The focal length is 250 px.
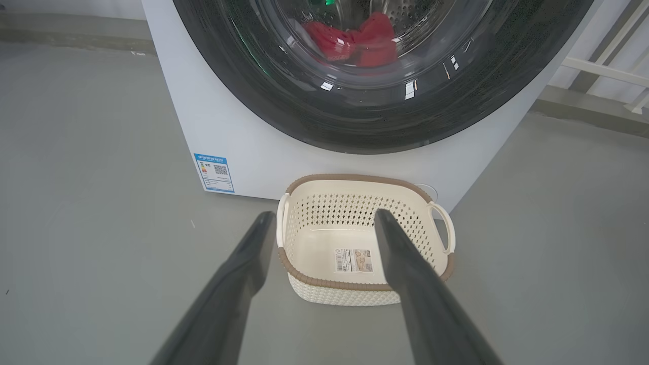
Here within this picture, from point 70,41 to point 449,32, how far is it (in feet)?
5.128

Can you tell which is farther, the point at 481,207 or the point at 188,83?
the point at 481,207

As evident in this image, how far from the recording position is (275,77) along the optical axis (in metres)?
0.354

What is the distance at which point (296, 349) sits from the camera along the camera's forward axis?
1.368ft

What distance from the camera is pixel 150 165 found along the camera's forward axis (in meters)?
0.662

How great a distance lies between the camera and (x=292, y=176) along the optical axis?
535 millimetres

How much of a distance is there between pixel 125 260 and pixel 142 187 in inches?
8.12

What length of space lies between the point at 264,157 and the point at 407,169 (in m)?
0.289

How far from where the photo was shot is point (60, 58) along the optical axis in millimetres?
1008

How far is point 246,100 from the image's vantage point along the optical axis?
37.5 centimetres

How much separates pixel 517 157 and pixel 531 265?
49.6 centimetres

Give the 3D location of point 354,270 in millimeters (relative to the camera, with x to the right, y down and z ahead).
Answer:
(62, 160, 523)

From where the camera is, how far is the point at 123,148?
695 mm

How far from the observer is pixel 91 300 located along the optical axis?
1.407 feet

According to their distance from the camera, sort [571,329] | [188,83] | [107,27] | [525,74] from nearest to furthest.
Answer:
[525,74] < [188,83] < [571,329] < [107,27]

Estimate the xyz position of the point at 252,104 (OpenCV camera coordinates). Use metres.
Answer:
(-0.111, -0.139, 0.378)

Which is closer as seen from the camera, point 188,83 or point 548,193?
point 188,83

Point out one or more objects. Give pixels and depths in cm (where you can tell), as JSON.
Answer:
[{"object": "red clothes", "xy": [355, 42], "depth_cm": 40.9}, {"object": "door glass", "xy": [355, 121]}]
